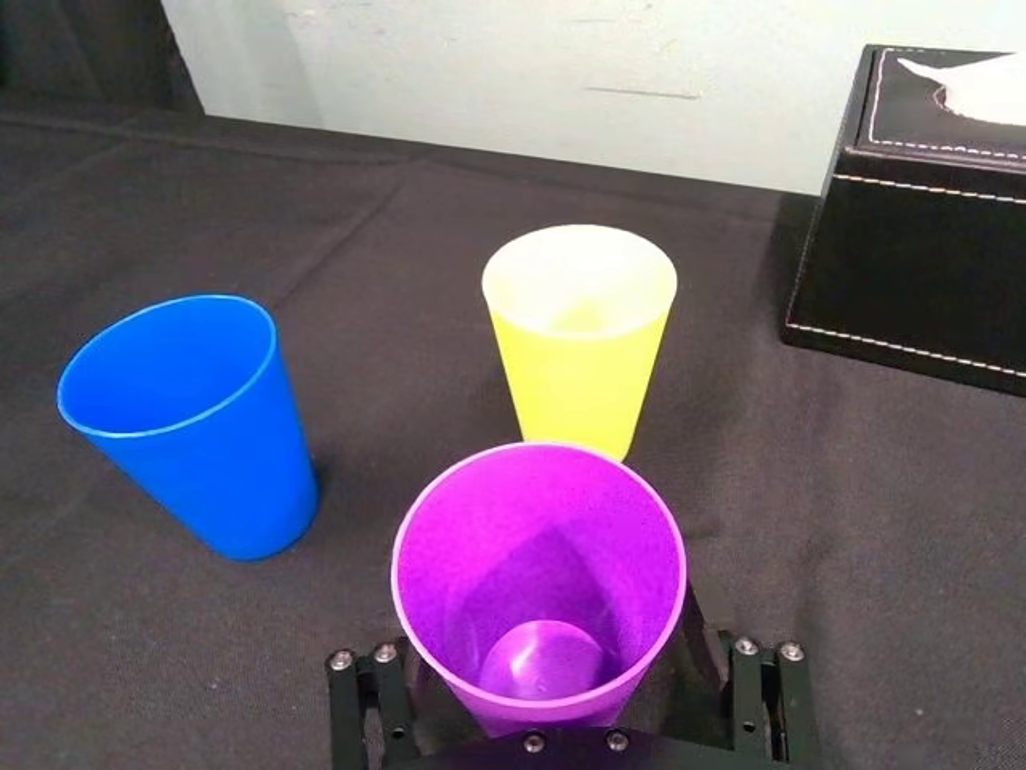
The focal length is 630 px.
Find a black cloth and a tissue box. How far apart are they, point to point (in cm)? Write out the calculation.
Black cloth: at (162, 644), depth ≈ 21.3 cm
Tissue box: at (930, 210), depth ≈ 23.3 cm
Gap in the image plane ≈ 31.5 cm
Depth gap = 23.3 − 21.3 = 2.0 cm
Distance = √(gap in the image plane² + depth gap²) = √(31.5² + 2.0²) = 31.6 cm
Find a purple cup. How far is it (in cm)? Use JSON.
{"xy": [541, 595], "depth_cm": 19.8}
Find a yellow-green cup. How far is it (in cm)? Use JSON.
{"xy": [577, 337], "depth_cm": 18.6}
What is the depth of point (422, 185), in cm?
43.2
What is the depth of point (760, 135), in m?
0.626
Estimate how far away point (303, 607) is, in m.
0.220
